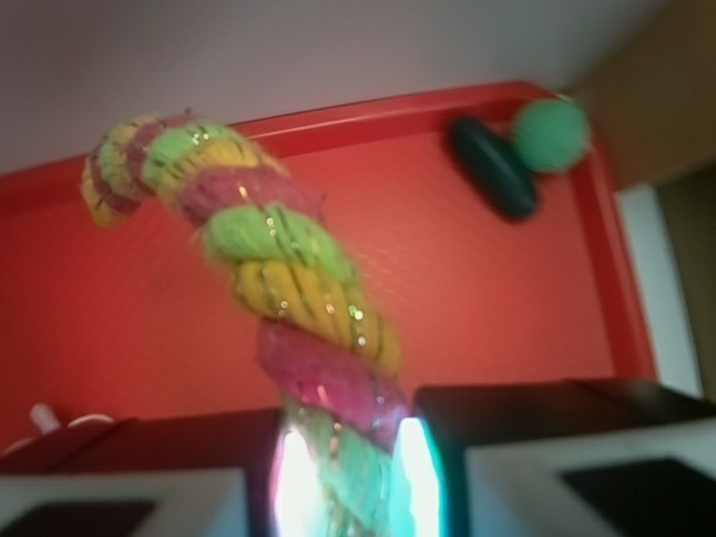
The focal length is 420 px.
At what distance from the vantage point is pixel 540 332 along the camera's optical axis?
0.814 ft

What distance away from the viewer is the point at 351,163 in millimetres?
248

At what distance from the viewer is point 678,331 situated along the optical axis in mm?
251

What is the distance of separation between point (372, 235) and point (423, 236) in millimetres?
30

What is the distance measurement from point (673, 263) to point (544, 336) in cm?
9.5

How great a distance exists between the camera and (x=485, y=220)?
0.250m

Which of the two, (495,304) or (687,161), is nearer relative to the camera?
(687,161)

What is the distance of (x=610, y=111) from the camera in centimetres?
21.8

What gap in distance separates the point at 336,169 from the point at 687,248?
0.213m

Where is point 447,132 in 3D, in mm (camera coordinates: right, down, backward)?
(53, -81, -250)

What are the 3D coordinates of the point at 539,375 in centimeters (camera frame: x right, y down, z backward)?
(10.7, 6.3, -24.5)

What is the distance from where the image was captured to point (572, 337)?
0.818 ft

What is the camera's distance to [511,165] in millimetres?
234

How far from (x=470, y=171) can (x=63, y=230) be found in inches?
9.48

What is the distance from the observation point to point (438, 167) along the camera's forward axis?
0.250m

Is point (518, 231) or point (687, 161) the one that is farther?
point (518, 231)

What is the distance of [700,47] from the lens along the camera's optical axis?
0.157 metres

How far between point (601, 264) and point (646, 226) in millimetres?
42

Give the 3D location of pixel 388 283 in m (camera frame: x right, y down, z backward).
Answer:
(0.018, 0.009, -0.244)

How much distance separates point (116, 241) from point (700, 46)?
29.9cm
